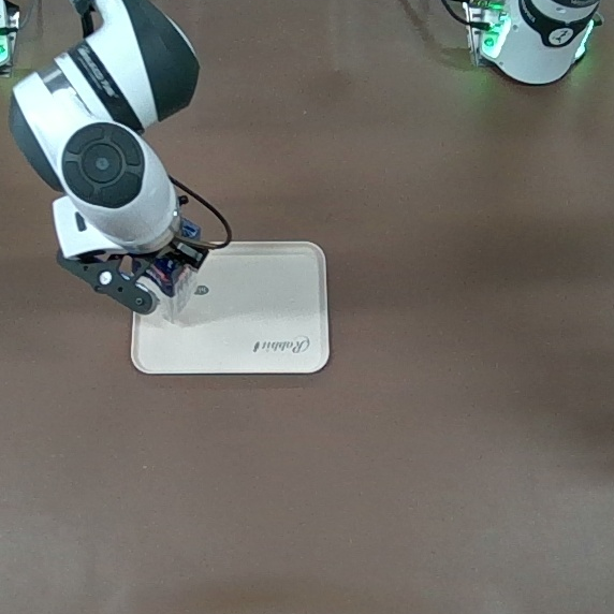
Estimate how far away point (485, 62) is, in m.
1.28
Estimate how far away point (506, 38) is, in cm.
123.0
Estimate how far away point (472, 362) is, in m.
1.09
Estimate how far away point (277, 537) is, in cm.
100.5
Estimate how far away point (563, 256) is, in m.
1.15
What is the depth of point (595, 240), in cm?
115.6
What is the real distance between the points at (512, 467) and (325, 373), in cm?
30.2
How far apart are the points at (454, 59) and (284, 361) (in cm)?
65.9
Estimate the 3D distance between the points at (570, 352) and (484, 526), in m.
0.30
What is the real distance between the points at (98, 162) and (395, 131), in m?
0.80
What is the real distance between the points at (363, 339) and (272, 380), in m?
0.16
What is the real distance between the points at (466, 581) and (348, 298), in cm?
44.2
